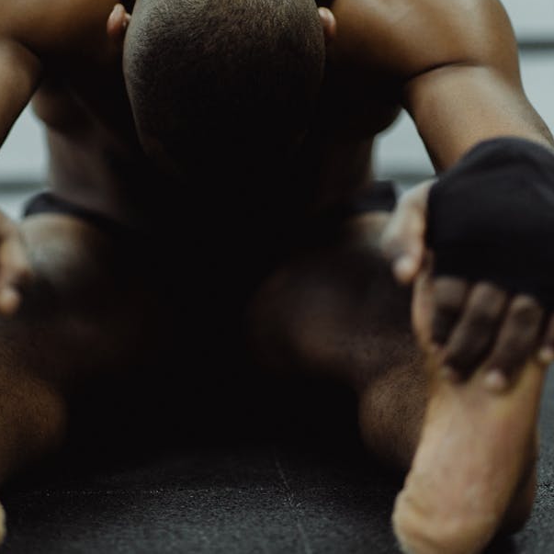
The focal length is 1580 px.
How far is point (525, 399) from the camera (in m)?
1.071
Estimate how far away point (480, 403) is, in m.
1.074
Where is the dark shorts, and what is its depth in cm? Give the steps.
Location: (214, 265)
Edges: (25, 215), (393, 206)
Apparent size = sqrt((393 - 25)^2 + (215 - 206)^2) = 368 px
Physical size: about 34.5 cm
Distance = focal length * physical size / apparent size = 1580 * 34.5 / 368 = 148.1 cm
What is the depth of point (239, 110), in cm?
122.6
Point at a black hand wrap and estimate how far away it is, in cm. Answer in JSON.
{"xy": [512, 222], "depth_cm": 104.7}
